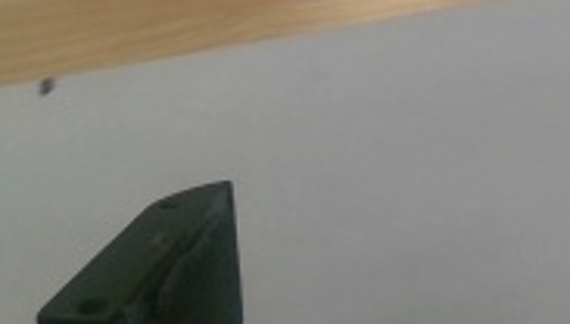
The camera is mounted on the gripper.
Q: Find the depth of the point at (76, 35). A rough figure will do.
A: about 0.26 m
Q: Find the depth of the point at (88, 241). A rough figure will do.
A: about 0.18 m
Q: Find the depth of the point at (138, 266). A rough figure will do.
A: about 0.08 m
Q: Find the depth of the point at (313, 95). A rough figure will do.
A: about 0.20 m
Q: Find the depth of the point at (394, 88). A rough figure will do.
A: about 0.20 m
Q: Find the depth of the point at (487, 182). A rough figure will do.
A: about 0.17 m
